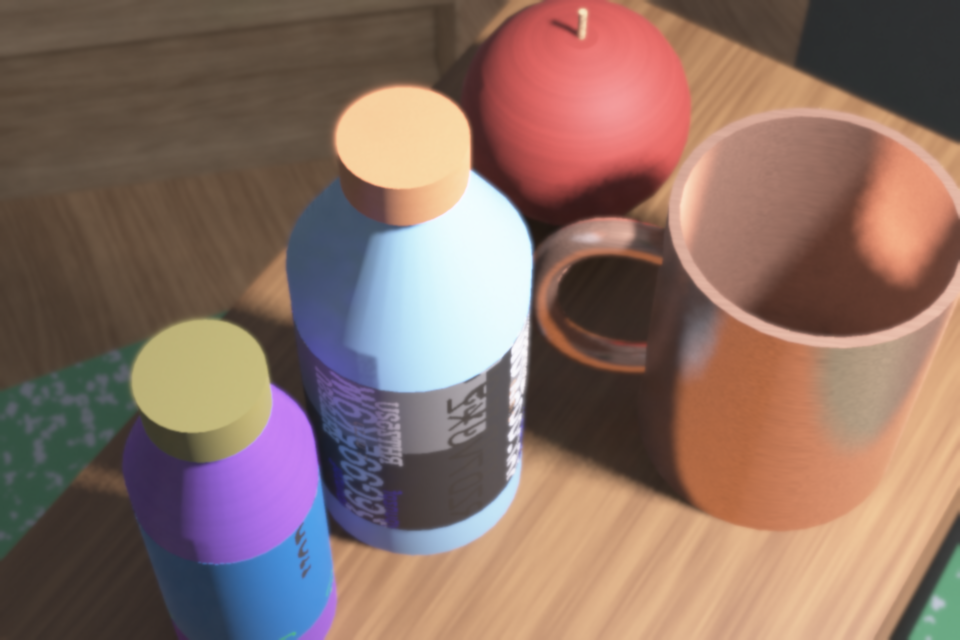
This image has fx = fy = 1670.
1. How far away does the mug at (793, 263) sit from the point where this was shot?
49.7 centimetres
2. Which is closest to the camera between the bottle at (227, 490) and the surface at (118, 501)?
the bottle at (227, 490)
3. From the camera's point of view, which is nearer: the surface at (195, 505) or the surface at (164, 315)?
the surface at (195, 505)
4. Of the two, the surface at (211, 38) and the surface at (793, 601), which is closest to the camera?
the surface at (793, 601)
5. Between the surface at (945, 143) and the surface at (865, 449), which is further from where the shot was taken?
the surface at (945, 143)
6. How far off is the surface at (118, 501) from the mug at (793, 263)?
21.1 centimetres
